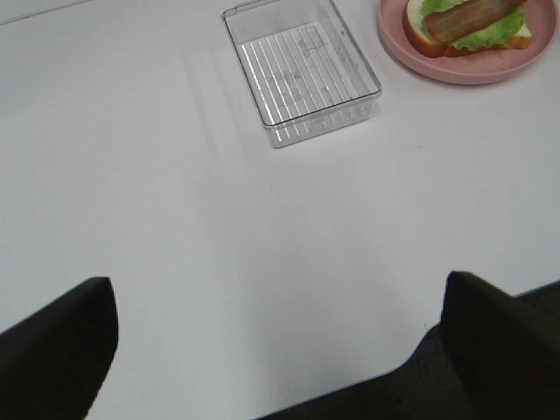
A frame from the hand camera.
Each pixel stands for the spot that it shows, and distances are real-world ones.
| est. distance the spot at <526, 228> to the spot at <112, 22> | 57.5 centimeters. |
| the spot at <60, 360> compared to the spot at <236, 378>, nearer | The spot at <60, 360>. |
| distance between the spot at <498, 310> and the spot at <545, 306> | 35.6 centimeters. |
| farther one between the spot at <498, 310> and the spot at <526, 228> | The spot at <526, 228>. |
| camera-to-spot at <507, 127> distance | 47.7 centimeters. |
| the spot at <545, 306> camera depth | 38.7 centimeters. |
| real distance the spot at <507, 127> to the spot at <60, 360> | 49.7 centimeters. |
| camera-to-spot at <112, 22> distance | 60.8 centimeters. |
